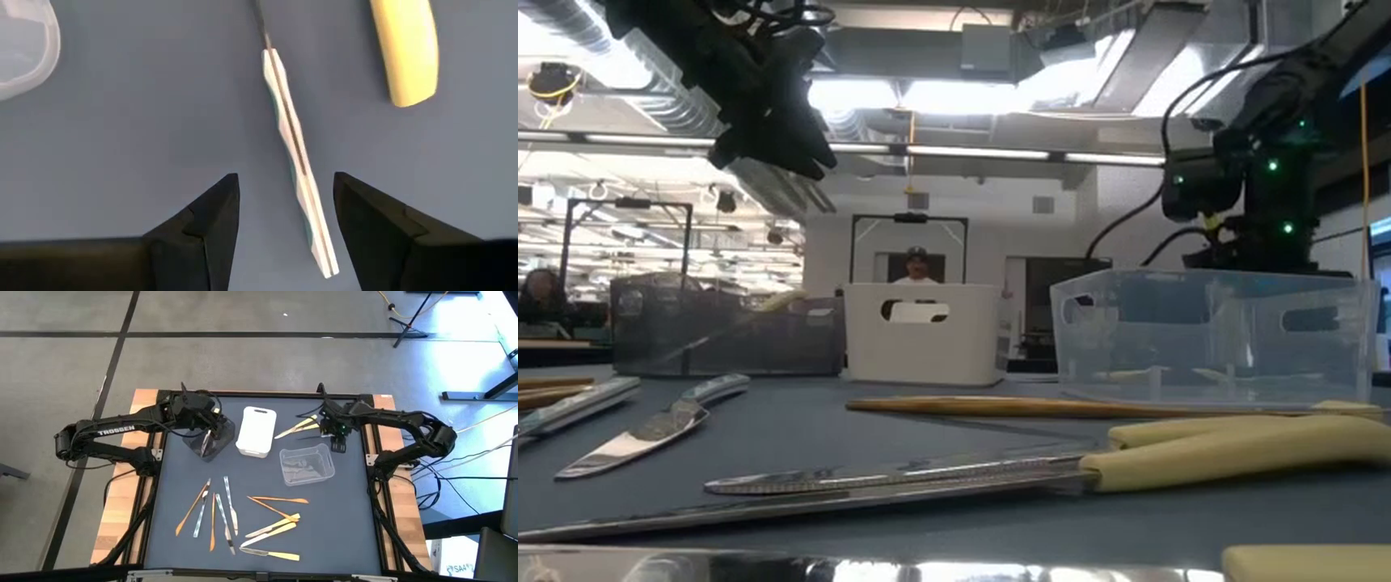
Operator: Please check if the fingers are aligned to the silver-grey utensil at <295, 162> within 0.73 inches.
Robot: yes
